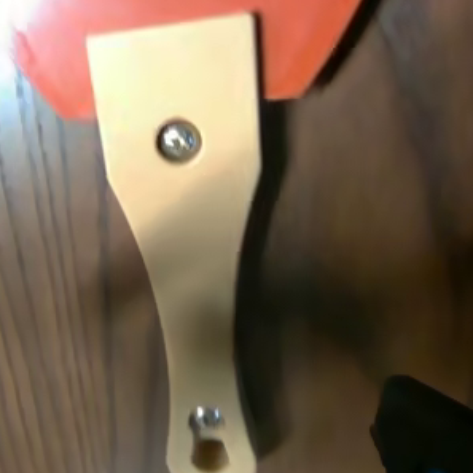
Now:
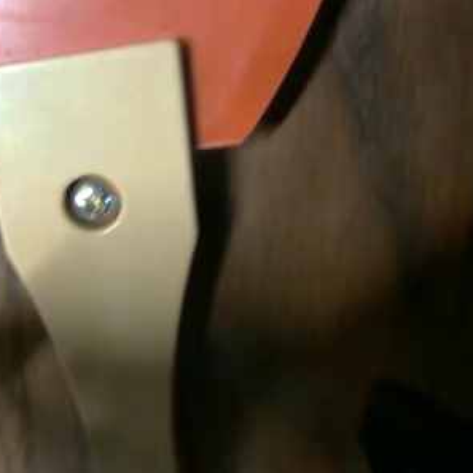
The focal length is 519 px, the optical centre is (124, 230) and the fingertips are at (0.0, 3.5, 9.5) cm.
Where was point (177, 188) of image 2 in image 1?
[246, 133]
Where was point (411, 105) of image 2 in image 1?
[444, 67]
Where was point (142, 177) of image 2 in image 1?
[219, 123]
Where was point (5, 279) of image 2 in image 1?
[99, 206]
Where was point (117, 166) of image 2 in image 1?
[199, 113]
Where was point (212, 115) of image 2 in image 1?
[277, 73]
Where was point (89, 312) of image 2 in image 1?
[171, 234]
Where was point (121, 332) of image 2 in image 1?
[195, 246]
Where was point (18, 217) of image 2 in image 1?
[119, 153]
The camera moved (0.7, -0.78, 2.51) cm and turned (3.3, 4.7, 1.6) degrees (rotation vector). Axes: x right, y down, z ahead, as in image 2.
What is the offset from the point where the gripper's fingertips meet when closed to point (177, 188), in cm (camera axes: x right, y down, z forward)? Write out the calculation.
Same point in image 1: (246, 133)
Lens distortion: small
Corrected for the turn = (246, 133) rotated by (-3.3, -4.7, -1.6) degrees = (199, 162)
Parallax in y = 162 - 188 = -26 px
Pixels from centre = 162 - 230 = -68 px
Depth = (focal length * move down - pixels from centre * move ahead) / parallax = (519 * (-0.78) - (-68) * 2.51) / (-26) = (-404.82 - (-170.68)) / (-26) = -234.14 / (-26) = 9.0 cm
Right of the camera = (x - centre x) * depth / focal length = (177 - 124) * 9.0 / 519 = 0.9 cm
Down from the camera = (y - centre y) * depth / focal length = (188 - 230) * 9.0 / 519 = -0.7 cm
Offset = (right, down, depth) - fingertips = (0.9, -0.7, 9.0) - (0.0, 3.5, 9.5) = (0.9, -4.2, -0.5) cm
Between the fingers? no
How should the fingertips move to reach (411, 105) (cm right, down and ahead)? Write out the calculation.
Same point in image 1: (444, 67)
Lens distortion: small
Corrected for the turn = (444, 67) rotated by (-3.3, -4.7, -1.6) degrees = (380, 98)
Parallax in x = 380 - 411 = -31 px
Pixels from centre = 380 - 124 = 256 px
Depth = (focal length * move right - pixels from centre * move ahead) / parallax = (519 * 0.7 - 256 * 2.51) / (-31) = (363.3 - 642.56) / (-31) = -279.26 / (-31) = 9.0 cm
Right of the camera = (x - centre x) * depth / focal length = (411 - 124) * 9.0 / 519 = 5.0 cm
Down from the camera = (y - centre y) * depth / focal length = (105 - 230) * 9.0 / 519 = -2.2 cm
Offset = (right, down, depth) - fingertips = (5.0, -2.2, 9.0) - (0.0, 3.5, 9.5) = (5.0, -5.7, -0.5) cm
Between the fingers? no
